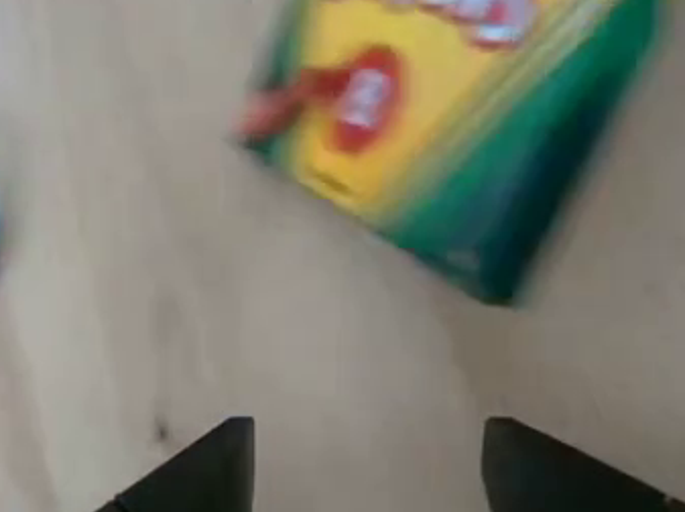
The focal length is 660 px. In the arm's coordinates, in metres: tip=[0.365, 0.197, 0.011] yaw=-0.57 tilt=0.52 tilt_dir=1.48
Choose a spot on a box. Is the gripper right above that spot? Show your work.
Box: pixel (470, 114)
Going straight down, the gripper lands at: (397, 437)
Error right in the image ≈ 0.016 m
Error up in the image ≈ 0.049 m
Image right, in the arm's axes = (cos(yaw), sin(yaw)) = (cos(-0.57), sin(-0.57)) = (0.842, -0.540)
Image up, in the arm's axes = (-sin(yaw), cos(yaw)) = (0.540, 0.842)
Move = error right × image right + error up × image up = 0.016 × (0.842, -0.540) + 0.049 × (0.540, 0.842) = (0.040, 0.033) m
New position = tip + move = (0.365, 0.197) + (0.040, 0.033) = (0.405, 0.230) m
Length of the move = √(0.040² + 0.033²) = 0.052 m
Lined up (within 0.02 m)? 0.052 ≥ 0.02, so no
